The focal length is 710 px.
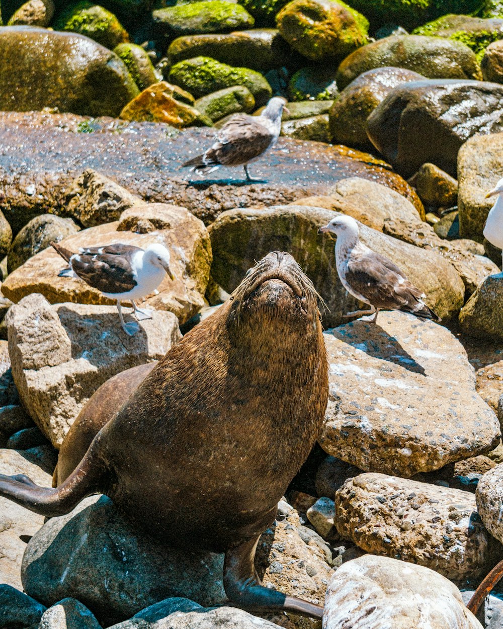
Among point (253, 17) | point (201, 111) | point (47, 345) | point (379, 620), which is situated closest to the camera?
point (379, 620)

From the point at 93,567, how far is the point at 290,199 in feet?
25.6

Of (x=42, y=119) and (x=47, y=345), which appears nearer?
(x=47, y=345)

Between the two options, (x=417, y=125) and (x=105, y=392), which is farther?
(x=417, y=125)

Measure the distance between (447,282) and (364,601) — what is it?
203 inches

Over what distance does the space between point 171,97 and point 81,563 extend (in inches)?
539

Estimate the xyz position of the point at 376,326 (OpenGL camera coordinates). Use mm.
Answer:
(1178, -111, -6703)

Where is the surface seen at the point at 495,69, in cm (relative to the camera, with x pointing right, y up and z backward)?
(507, 508, -1484)

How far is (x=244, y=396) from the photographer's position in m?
3.23

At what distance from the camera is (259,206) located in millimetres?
10594

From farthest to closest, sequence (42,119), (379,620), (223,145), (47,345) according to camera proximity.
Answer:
(42,119) → (223,145) → (47,345) → (379,620)

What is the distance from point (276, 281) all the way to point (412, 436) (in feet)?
8.07

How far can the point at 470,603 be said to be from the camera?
363 cm

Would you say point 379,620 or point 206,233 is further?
point 206,233

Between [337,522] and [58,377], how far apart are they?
239 centimetres

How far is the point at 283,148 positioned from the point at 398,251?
22.7 ft

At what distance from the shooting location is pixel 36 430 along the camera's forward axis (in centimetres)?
600

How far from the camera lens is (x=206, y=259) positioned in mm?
8039

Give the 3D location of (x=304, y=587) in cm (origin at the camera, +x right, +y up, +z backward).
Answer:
(30, -158, -413)

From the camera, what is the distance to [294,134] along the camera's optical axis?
1633cm

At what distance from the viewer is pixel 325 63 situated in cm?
1998

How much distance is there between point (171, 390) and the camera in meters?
3.42

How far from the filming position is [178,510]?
3479 millimetres
